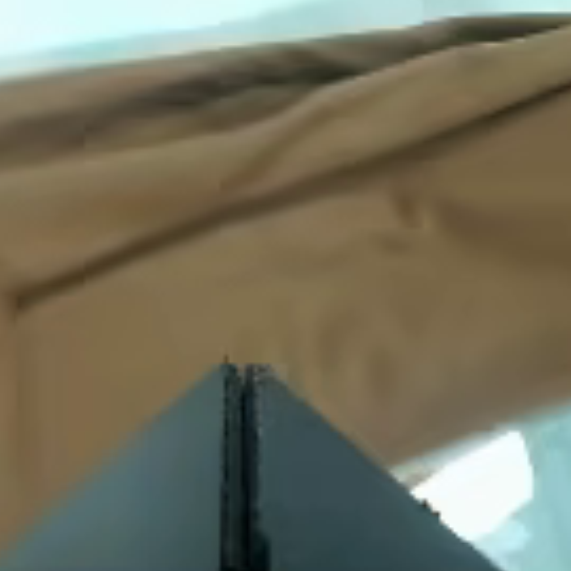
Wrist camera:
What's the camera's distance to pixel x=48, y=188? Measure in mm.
303 millimeters.
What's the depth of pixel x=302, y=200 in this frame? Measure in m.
0.360 meters.
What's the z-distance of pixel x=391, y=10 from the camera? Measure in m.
0.383 meters.
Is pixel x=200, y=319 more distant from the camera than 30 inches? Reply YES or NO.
NO.
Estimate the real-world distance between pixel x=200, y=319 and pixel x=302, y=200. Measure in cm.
5.8 centimeters.
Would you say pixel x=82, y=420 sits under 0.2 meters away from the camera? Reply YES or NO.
NO.
